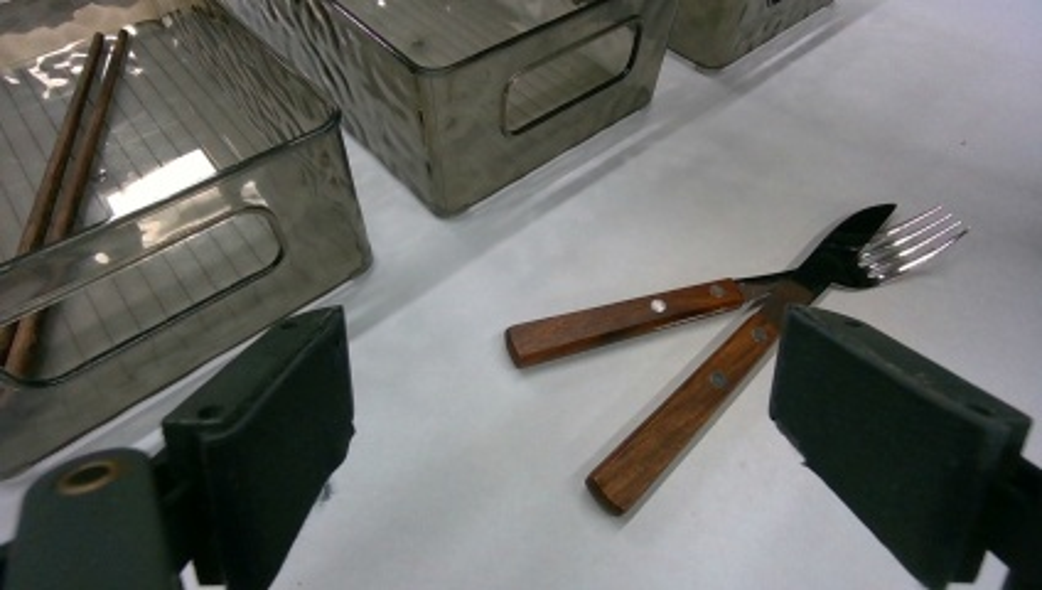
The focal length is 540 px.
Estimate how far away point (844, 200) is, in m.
0.27
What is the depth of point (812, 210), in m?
0.26
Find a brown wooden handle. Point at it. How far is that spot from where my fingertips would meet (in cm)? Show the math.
Where the fingertips would meet: pixel (566, 330), depth ≈ 11.4 cm
Brown wooden handle: pixel (549, 338), depth ≈ 20.3 cm
Ahead = object depth - fingertip depth = 20.3 - 11.4 = 8.9 cm
Right of the fingertips ≈ 0.1 cm
Down from the fingertips ≈ 0.9 cm
Straight-line distance = √(ahead² + right² + down²) = √(8.9² + 0.1² + 0.9²) = 8.9 cm
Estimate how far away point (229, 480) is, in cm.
6.2
